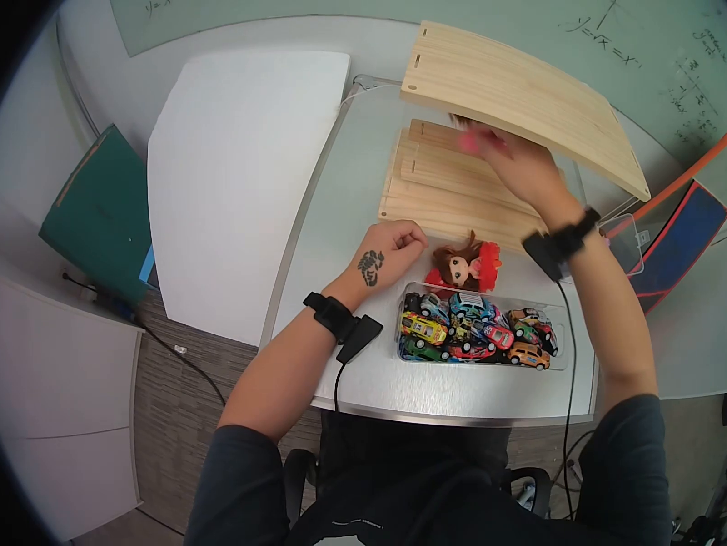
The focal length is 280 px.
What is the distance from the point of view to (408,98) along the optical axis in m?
0.210

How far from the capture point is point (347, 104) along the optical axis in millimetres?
519

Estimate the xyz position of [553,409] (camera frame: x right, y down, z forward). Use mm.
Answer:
(307, 229, 342)

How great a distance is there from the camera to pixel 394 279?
13.76 inches

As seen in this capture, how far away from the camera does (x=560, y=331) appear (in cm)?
34.1

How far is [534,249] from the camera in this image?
30.6 cm

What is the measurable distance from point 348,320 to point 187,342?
3.225 ft

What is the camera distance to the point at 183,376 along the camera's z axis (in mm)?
933

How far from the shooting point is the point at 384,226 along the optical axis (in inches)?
13.90

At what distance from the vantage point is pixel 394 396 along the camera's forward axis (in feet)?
1.176

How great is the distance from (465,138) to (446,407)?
1.258 ft

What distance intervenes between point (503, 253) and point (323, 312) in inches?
12.01

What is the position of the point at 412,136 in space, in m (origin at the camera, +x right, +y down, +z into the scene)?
(0.071, -0.210, 0.389)

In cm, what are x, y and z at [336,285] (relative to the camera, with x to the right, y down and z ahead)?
(-3.4, 1.6, 35.2)

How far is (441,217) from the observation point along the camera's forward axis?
42.4 cm

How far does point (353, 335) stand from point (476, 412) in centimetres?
21.7
